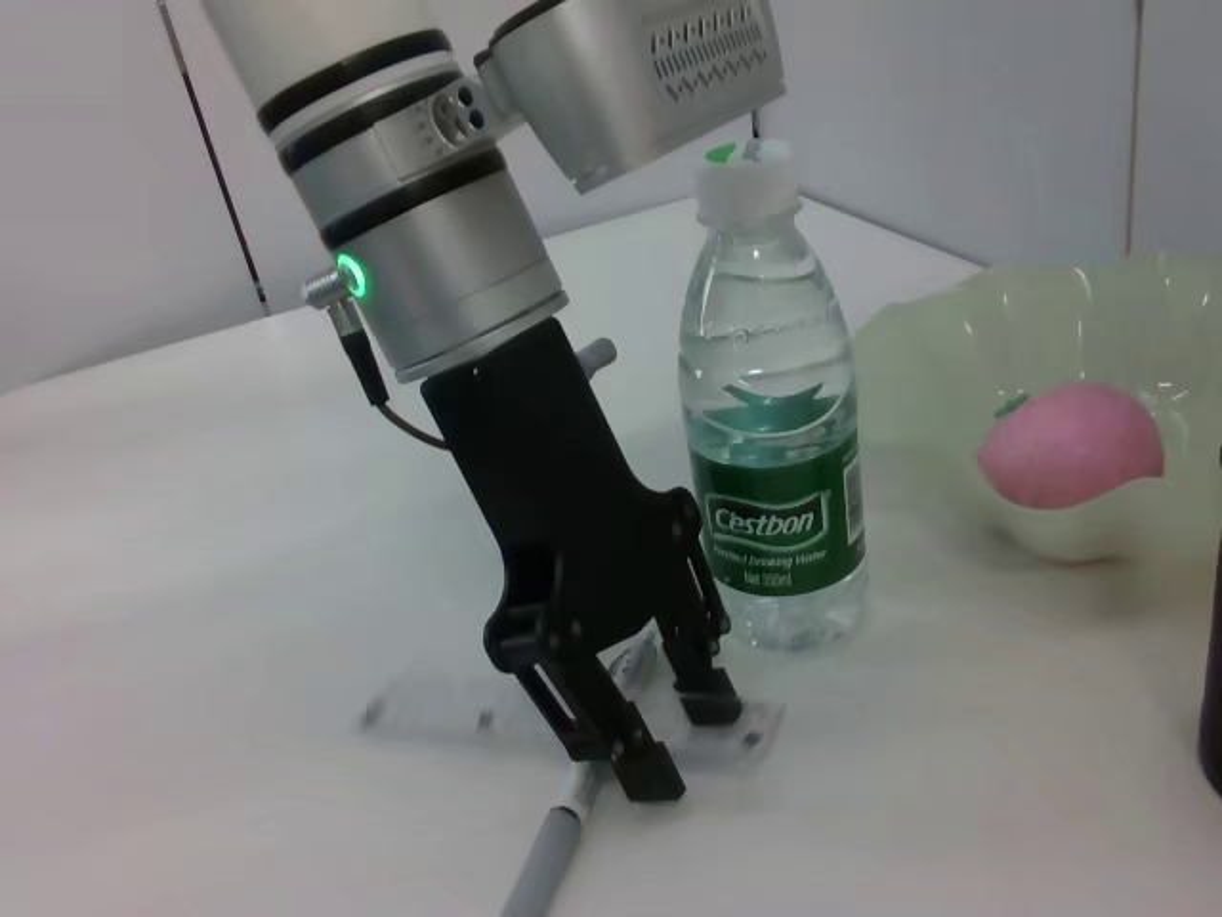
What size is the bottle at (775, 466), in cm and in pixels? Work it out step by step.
Real size: about 18.0 cm
Edges: (742, 146), (794, 650)
Size in pixels = sqrt((794 - 742)^2 + (650 - 146)^2) = 507 px
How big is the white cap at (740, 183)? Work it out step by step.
Real size: about 3.0 cm
Edges: (697, 190), (795, 175)
Size in pixels = sqrt((795 - 697)^2 + (190 - 175)^2) = 99 px
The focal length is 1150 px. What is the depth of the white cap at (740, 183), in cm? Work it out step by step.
Distance = focal length * real size / size in pixels = 1150 * 3.0 / 99 = 34.8 cm
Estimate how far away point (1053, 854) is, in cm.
33.2
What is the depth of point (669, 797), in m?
0.365
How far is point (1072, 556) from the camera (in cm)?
43.0
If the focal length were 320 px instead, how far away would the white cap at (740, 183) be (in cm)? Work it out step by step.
Distance = focal length * real size / size in pixels = 320 * 3.0 / 99 = 9.7 cm
